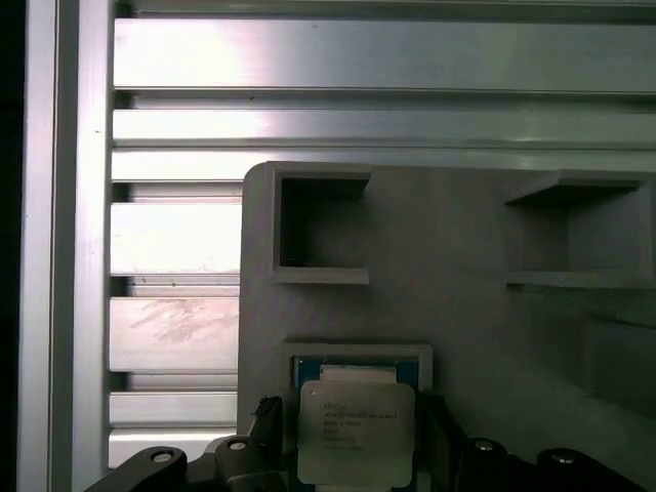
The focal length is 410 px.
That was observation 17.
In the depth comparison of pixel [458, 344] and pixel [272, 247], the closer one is pixel [272, 247].
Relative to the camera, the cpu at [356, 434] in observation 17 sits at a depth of 14.6 cm.
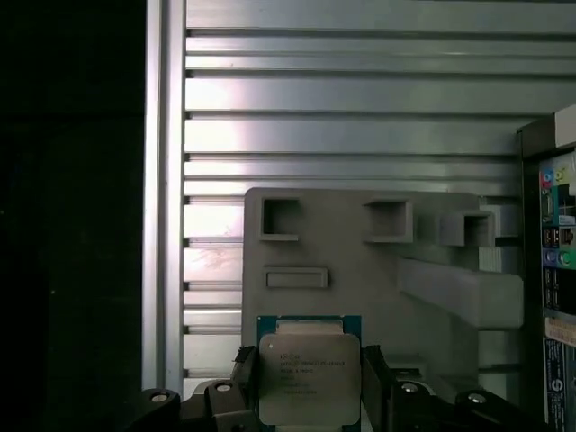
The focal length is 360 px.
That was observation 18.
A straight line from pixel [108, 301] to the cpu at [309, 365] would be 115.3 cm long.
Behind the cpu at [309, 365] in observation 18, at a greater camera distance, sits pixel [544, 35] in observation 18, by 19.3 cm.
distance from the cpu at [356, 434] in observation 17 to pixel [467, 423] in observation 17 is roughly 5.1 cm
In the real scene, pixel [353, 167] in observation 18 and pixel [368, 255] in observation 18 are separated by 8.2 cm, point to point.
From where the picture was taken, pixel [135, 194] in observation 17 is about 17.3 cm away.
